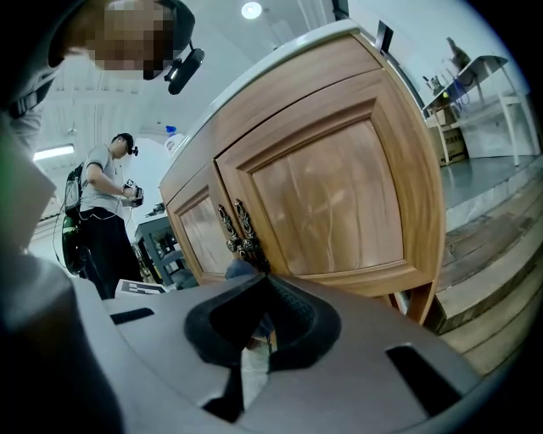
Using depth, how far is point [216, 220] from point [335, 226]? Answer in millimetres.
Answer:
215
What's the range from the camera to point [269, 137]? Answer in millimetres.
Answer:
153
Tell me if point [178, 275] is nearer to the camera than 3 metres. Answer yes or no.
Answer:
yes
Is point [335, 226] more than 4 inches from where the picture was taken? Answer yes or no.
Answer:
yes
